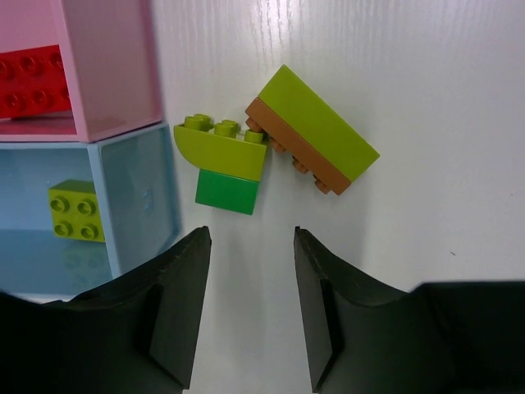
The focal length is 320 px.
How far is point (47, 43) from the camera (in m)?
0.178
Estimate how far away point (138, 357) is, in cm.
6.9
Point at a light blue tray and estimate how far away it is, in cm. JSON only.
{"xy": [128, 166], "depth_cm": 14.8}
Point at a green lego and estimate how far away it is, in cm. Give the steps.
Location: (74, 204)
Edge pixels: (70, 179), (79, 239)
Span in pixels = sqrt((79 - 70)^2 + (239 - 179)^2) = 61 px
Actual span: about 3.7 cm
Distance = focal length * actual span / span in pixels = 320 * 3.7 / 61 = 19.4 cm
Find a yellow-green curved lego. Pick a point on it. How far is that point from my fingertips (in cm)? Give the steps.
Where the fingertips would meet: pixel (250, 237), depth: about 14.9 cm
Yellow-green curved lego: pixel (287, 94), depth: about 15.0 cm
Forward = object depth - fingertip depth = 15.0 - 14.9 = 0.1 cm
Right of the fingertips: about 1.7 cm
Down from the fingertips: about -6.6 cm
Straight-line distance = sqrt(forward^2 + right^2 + down^2) = sqrt(0.1^2 + 1.7^2 + (-6.6)^2) = 6.8 cm
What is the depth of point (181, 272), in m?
0.103
